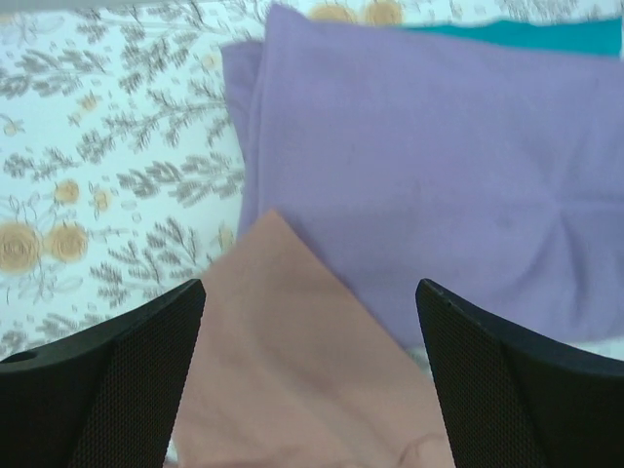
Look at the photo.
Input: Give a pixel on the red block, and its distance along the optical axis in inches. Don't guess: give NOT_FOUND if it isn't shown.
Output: NOT_FOUND
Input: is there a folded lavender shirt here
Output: yes
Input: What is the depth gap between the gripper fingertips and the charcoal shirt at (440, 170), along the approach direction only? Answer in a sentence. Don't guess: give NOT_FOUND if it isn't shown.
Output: NOT_FOUND
